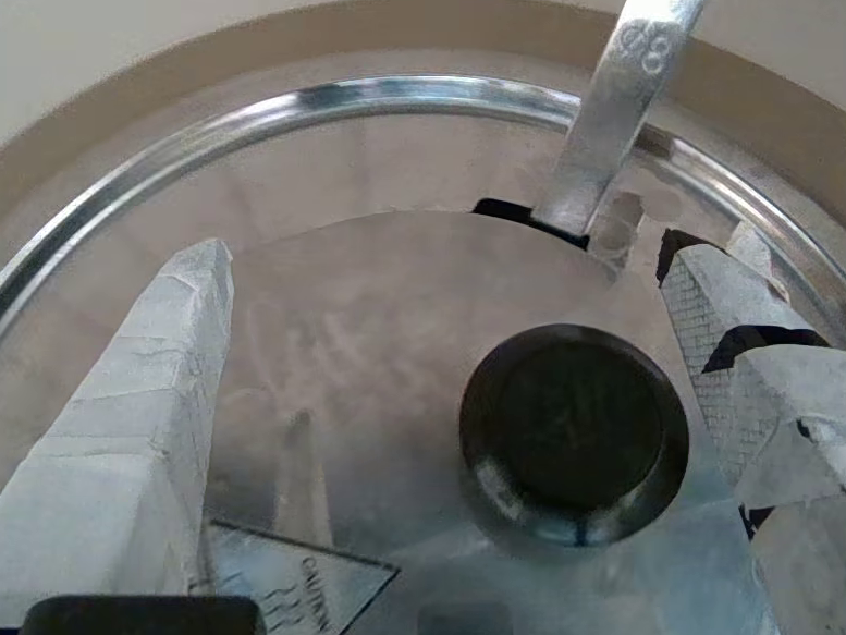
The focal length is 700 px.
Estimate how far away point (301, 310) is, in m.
0.18
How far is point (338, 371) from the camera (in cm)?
17.4
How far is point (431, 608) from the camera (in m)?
0.15
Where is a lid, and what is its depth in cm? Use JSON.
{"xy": [367, 327], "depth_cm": 17.8}
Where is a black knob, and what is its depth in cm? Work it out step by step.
Position in the image: (572, 435)
Opposite edges: (458, 435), (688, 435)
Apparent size = 688 − 458 = 230 px
True size ≈ 4.8 cm
Depth = focal length × true size ÷ apparent size = 700 × 4.8 ÷ 230 = 14.6 cm
